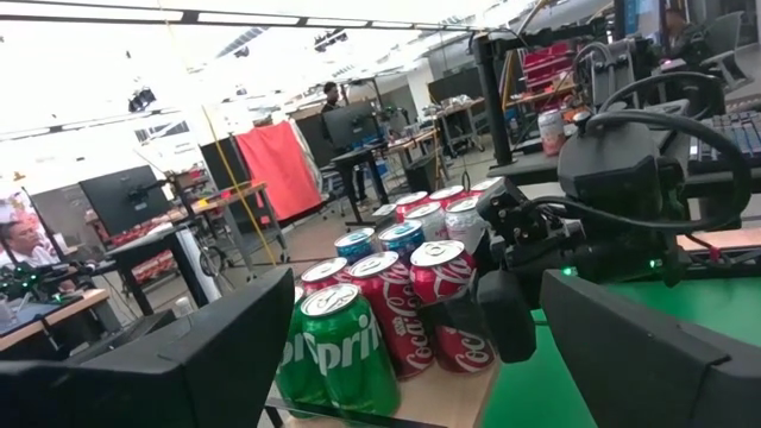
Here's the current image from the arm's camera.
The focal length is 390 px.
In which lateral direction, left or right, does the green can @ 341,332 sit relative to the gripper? left
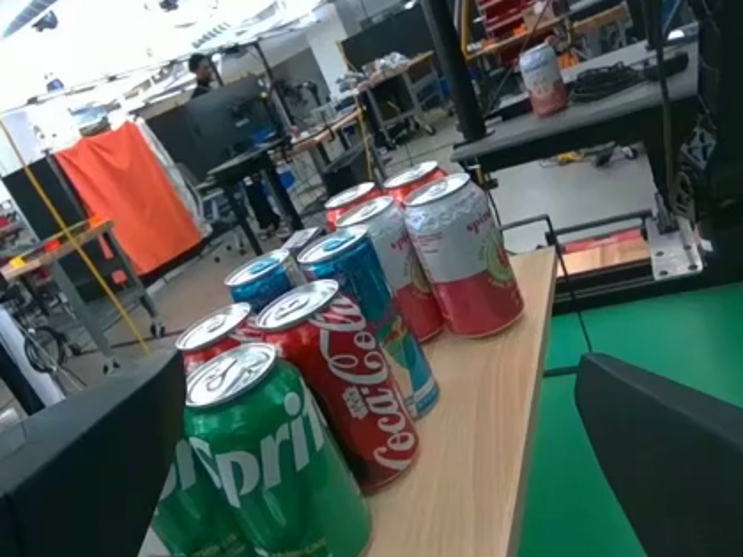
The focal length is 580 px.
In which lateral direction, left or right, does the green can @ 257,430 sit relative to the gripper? left
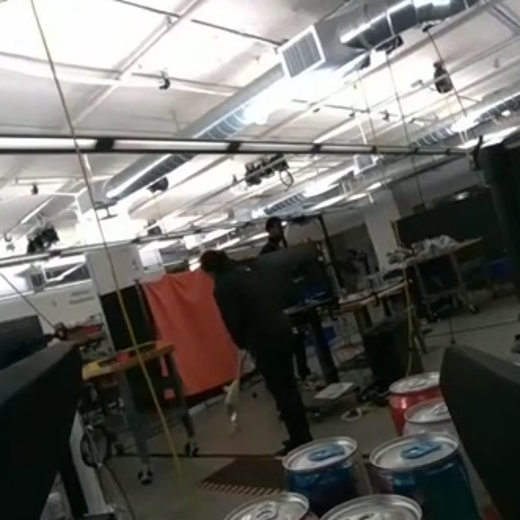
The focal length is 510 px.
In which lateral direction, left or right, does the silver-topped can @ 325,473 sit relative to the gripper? right
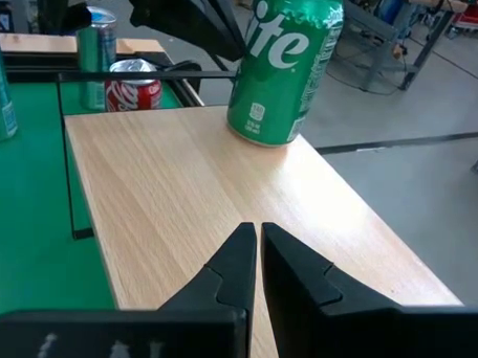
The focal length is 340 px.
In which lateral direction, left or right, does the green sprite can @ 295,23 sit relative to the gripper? right
